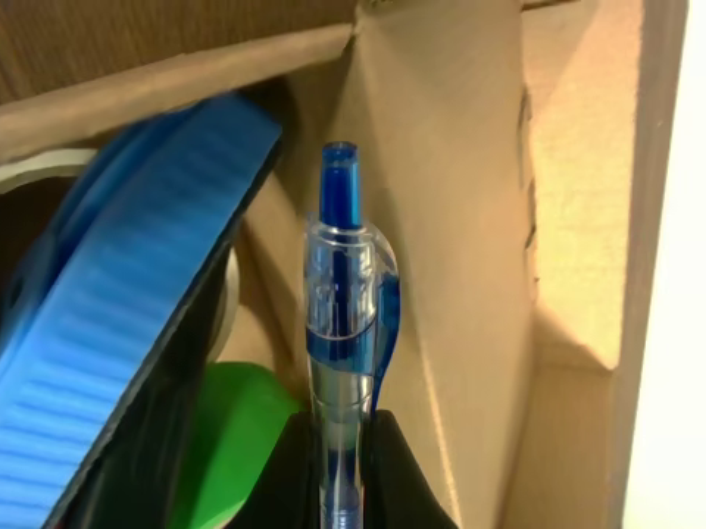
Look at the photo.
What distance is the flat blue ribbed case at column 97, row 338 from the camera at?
0.092 m
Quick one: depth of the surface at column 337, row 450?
0.086 m
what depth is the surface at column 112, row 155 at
0.093 m
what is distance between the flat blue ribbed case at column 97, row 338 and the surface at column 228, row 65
0.058 m
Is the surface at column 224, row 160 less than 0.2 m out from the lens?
yes
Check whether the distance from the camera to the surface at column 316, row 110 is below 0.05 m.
no
